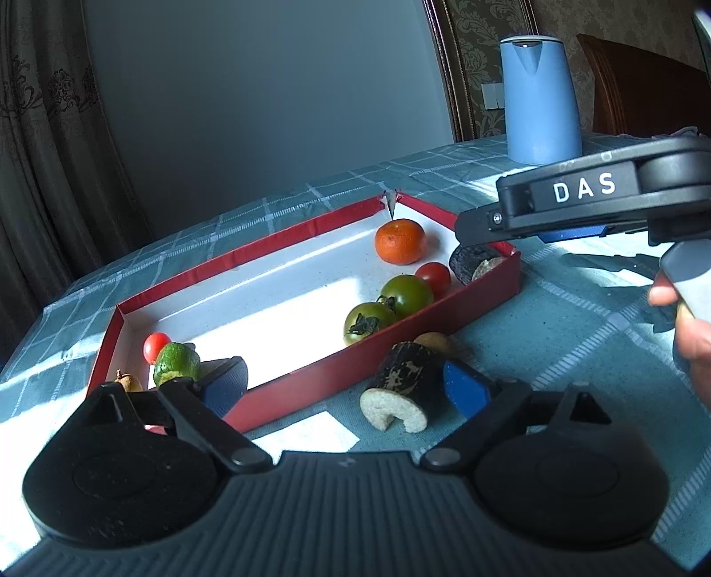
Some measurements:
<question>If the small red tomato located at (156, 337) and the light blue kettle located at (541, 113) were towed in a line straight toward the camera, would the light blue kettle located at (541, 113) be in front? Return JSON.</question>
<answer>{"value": "no"}</answer>
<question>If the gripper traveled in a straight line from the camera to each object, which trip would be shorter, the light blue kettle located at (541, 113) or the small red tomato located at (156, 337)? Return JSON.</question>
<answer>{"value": "the small red tomato"}</answer>
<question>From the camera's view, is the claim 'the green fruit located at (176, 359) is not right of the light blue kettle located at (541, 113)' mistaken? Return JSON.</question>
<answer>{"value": "no"}</answer>
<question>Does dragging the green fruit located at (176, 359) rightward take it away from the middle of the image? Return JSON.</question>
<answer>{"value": "no"}</answer>
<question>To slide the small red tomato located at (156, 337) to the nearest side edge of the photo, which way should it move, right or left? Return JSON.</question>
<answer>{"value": "left"}</answer>
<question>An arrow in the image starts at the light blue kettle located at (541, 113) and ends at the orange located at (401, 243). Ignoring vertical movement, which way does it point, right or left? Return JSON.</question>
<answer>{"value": "left"}</answer>
